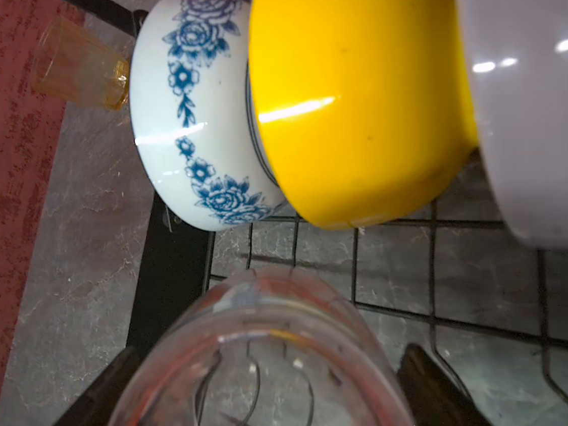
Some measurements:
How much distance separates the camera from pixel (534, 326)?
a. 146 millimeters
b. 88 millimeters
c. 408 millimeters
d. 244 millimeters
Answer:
a
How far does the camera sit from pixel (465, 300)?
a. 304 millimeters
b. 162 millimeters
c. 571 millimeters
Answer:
b
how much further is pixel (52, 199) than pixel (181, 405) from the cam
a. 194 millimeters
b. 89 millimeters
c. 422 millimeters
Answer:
c
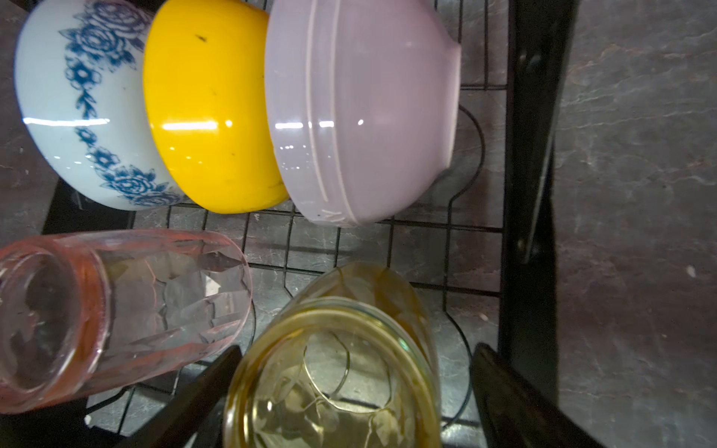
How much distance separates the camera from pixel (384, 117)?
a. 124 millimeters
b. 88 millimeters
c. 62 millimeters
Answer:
b
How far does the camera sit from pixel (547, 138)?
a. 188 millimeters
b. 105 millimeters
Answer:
b
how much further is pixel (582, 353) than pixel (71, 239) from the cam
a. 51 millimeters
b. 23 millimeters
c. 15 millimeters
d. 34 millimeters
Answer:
a
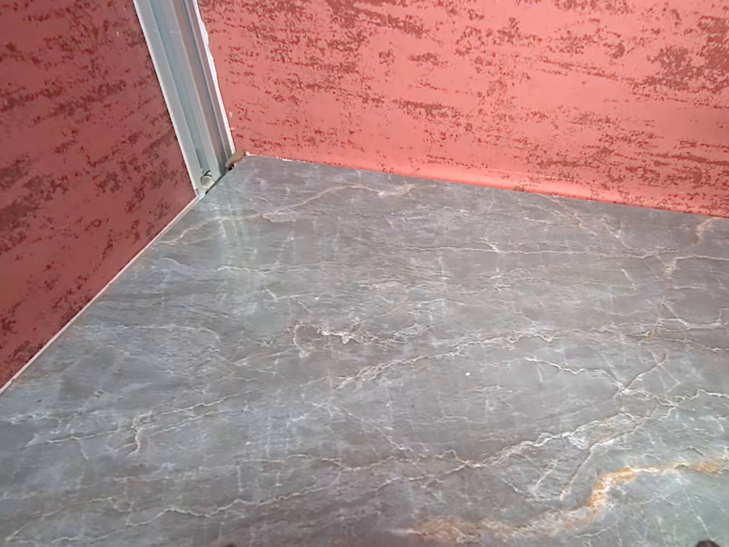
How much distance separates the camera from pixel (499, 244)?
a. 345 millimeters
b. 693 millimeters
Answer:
a
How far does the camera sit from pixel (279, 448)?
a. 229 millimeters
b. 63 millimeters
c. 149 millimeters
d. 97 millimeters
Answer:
a
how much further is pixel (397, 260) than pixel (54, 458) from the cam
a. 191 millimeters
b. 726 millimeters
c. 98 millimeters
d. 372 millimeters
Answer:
c
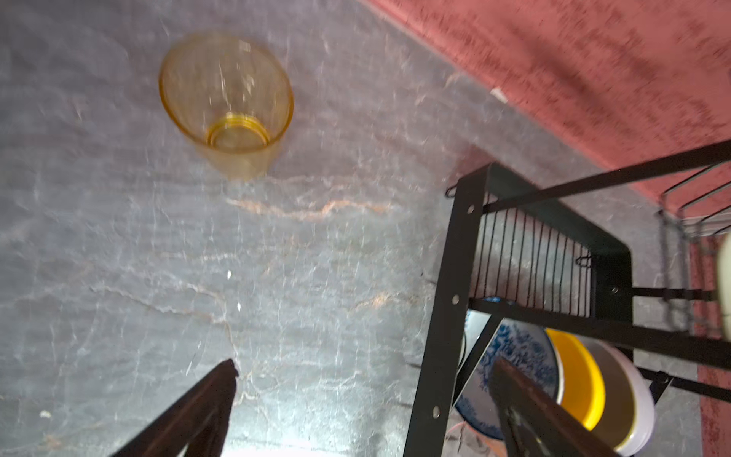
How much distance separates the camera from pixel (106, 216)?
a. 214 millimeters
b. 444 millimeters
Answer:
a
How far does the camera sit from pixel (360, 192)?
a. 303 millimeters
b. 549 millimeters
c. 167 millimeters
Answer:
a
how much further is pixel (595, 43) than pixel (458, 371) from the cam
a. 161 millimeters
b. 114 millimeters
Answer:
b
